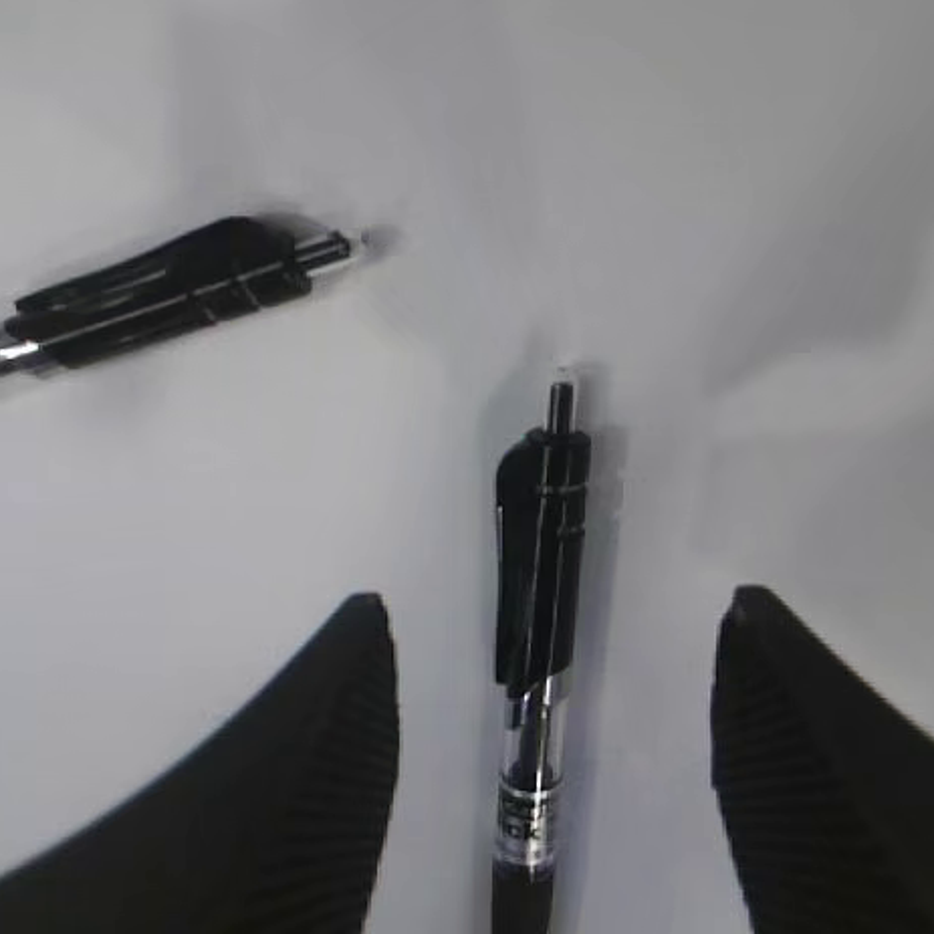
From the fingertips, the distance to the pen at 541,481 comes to 4.6 cm.
